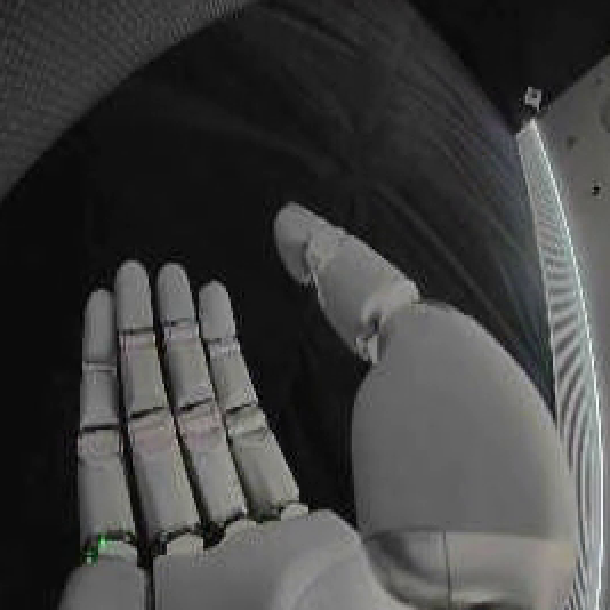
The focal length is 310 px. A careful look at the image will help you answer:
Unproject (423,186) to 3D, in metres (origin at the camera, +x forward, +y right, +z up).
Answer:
(1.223, 0.500, 0.411)

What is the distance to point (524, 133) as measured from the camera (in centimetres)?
238.1

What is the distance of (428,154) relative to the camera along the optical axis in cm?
132.7

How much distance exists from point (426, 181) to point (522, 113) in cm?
226.9

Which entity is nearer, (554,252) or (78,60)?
(78,60)

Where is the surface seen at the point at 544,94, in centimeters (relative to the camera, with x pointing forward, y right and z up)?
(221.6, 230.1, 169.7)

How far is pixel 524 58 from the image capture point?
208.6 centimetres

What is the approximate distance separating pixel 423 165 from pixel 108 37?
4.290 ft

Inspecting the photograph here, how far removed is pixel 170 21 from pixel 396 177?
3.254 ft

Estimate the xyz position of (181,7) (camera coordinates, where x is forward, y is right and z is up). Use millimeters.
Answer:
(293, -147, 288)

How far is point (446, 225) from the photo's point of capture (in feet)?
4.044

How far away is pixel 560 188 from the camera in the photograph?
2.035 m

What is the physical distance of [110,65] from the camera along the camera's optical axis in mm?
242

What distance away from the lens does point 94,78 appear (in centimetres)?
23.1

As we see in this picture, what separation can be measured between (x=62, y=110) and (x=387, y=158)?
111.4 cm

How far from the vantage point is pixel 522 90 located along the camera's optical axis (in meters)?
2.280

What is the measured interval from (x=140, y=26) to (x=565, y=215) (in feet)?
9.459

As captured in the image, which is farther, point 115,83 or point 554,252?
point 554,252

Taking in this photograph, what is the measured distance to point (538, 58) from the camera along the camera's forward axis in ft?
6.668

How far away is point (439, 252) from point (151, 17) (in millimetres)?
1134
